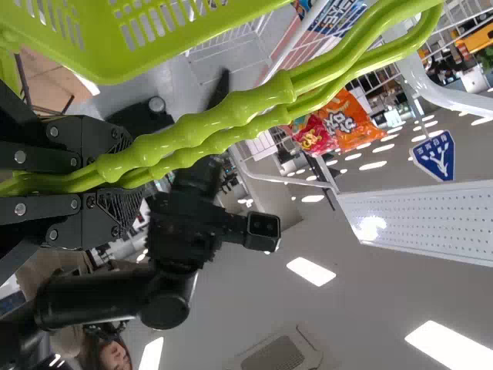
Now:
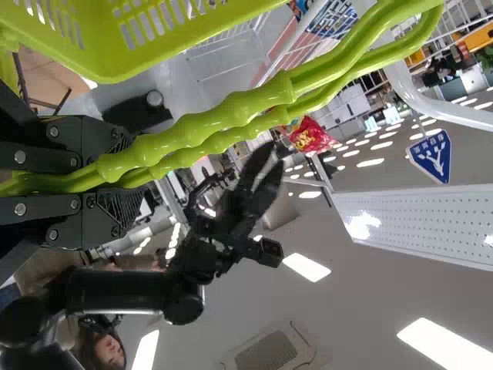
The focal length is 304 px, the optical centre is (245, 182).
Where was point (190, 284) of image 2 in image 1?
moved
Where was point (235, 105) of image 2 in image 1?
moved
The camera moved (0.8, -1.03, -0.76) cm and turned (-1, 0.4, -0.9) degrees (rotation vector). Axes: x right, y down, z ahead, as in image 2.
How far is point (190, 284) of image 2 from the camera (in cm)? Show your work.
Match in image 1: it moved, so can't triangulate
Estimated depth ~ 47.6 cm
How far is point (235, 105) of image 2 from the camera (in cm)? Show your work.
Match in image 1: it moved, so can't triangulate
Estimated depth ~ 12.6 cm
